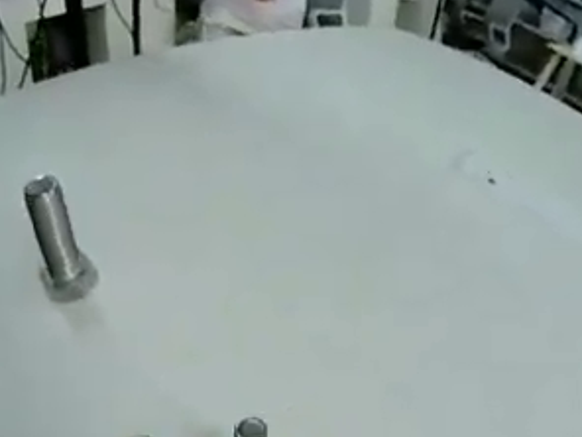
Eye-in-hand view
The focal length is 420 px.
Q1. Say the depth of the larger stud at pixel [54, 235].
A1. 178 mm

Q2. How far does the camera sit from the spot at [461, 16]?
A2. 4103 mm

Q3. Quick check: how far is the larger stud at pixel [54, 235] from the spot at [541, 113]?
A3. 738 mm

